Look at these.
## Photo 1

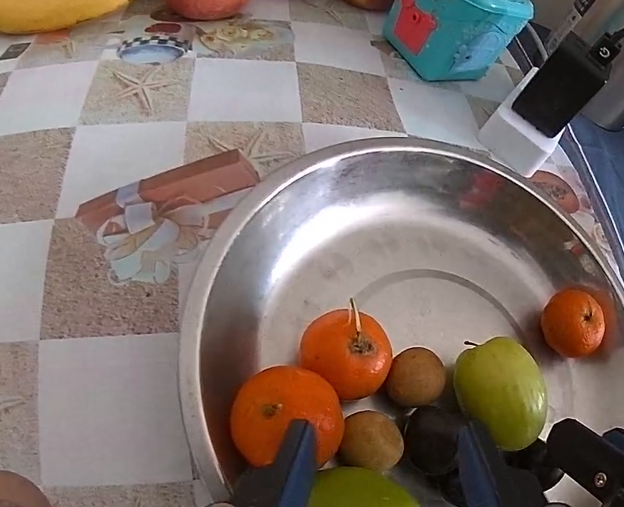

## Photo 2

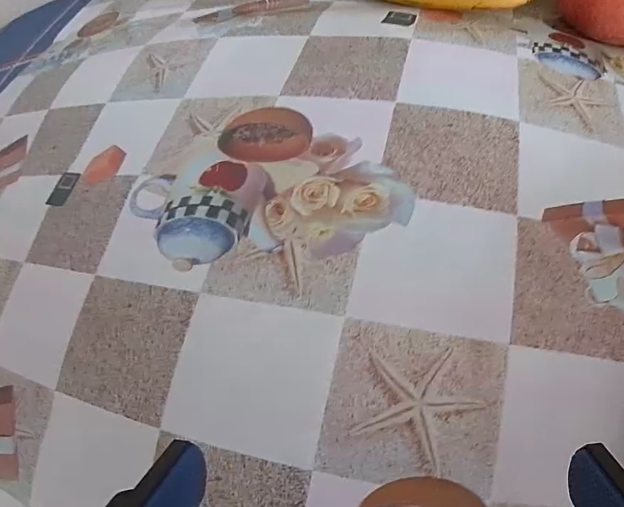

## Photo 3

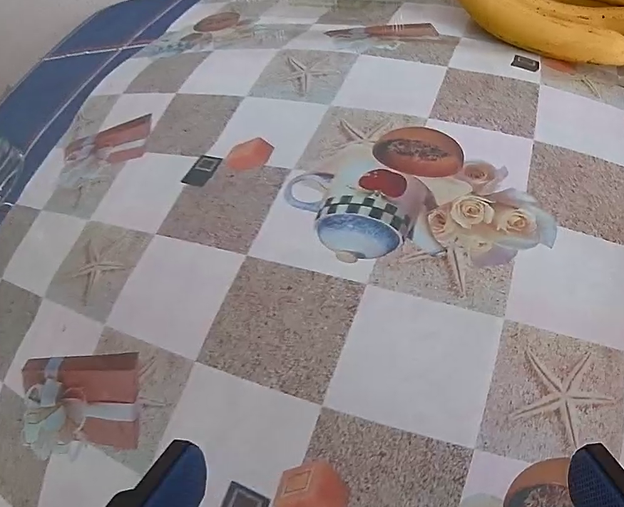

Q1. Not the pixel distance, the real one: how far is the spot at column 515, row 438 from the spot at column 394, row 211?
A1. ~5.0 inches

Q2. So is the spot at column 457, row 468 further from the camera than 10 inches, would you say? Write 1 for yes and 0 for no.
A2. 0

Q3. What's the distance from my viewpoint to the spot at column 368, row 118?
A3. It's roughly 10.7 inches from the lens.

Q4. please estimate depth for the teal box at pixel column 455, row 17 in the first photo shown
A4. I'd estimate 10.0 inches.

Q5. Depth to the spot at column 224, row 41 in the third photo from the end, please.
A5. I'd estimate 11.0 inches.

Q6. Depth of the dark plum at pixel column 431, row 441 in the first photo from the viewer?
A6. 6.0 inches or so.

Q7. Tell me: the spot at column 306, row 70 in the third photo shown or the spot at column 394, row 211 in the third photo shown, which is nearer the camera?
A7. the spot at column 394, row 211 in the third photo shown

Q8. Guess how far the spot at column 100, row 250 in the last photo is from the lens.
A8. Maybe 10.2 inches.

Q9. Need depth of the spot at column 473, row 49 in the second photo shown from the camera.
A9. I'd estimate 9.5 inches.

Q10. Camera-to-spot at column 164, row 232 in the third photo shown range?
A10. Roughly 10.0 inches.

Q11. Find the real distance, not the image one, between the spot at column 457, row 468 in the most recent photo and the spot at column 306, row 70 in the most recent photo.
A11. Close to 11.1 inches.

